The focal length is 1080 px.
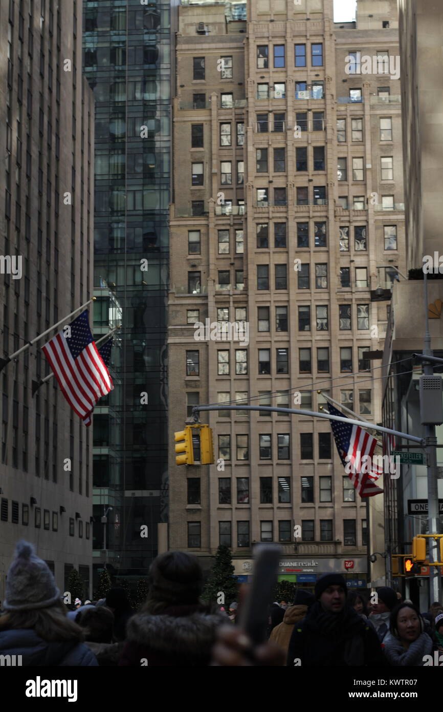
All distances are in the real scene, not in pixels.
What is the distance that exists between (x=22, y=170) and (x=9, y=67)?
531cm

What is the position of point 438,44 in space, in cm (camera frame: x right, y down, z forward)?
(837, -1200, 4181)

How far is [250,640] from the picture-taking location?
2.62m

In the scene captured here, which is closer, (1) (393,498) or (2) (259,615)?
(2) (259,615)

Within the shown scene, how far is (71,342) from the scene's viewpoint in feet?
105

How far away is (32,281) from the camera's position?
59.5 m

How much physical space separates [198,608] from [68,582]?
57.9 m

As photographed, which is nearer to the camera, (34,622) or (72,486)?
(34,622)

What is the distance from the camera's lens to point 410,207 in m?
51.8

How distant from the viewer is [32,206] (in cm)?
5972

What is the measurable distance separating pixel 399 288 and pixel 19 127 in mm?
26743

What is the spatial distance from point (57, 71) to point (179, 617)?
2628 inches

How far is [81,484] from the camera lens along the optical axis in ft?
236

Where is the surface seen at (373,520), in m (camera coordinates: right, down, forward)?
(10.84, 11.75, 77.38)

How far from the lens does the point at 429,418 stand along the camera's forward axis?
2419 centimetres

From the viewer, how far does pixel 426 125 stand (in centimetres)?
4122

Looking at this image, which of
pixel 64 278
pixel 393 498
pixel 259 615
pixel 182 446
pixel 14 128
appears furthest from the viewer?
pixel 64 278

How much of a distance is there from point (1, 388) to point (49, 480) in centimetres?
1148

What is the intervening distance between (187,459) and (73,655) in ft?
81.6

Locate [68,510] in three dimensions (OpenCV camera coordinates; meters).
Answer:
(-9.49, 9.61, 67.25)

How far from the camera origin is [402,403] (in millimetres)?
40312
